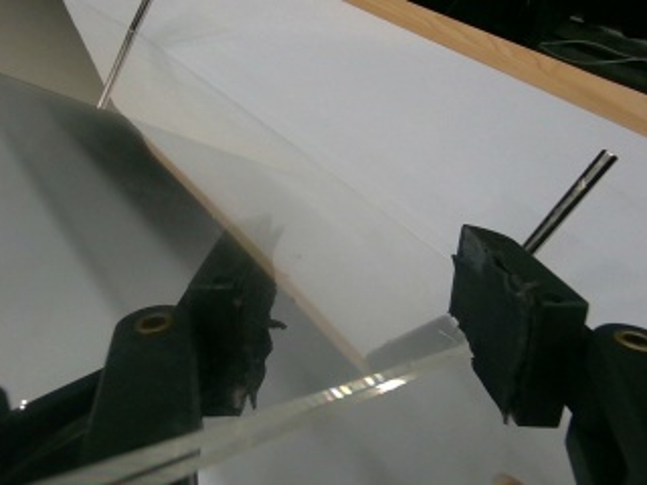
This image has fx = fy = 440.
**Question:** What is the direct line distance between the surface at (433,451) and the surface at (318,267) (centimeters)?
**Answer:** 8.3 centimetres

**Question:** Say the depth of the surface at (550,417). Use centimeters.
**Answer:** 7.9 centimetres

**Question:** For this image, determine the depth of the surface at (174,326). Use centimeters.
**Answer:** 6.8 centimetres

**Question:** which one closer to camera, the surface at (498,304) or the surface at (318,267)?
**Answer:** The surface at (498,304)

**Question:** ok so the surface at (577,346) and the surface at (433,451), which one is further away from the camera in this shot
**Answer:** The surface at (433,451)

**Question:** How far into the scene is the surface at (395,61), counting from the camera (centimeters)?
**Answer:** 31.6 centimetres

